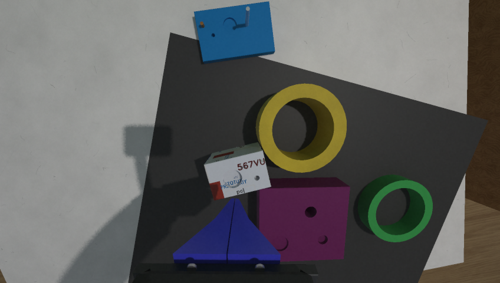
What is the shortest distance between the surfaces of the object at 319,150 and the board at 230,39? 2.0in
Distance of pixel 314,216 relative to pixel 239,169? 5.1in
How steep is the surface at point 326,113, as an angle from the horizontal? 89°
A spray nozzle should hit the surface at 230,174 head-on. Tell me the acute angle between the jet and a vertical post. 0°
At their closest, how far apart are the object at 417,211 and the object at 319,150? 4.0in
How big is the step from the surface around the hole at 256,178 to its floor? 0.3in
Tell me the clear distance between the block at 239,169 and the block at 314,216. 0.4in
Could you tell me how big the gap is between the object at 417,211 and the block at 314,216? 1.5in
